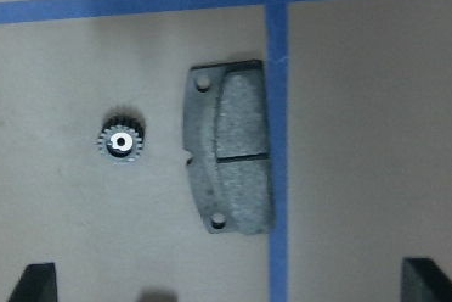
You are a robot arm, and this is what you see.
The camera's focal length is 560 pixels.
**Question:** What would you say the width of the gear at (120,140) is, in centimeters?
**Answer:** About 2.1 centimeters

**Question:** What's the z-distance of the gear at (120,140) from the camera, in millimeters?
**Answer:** About 271 millimeters

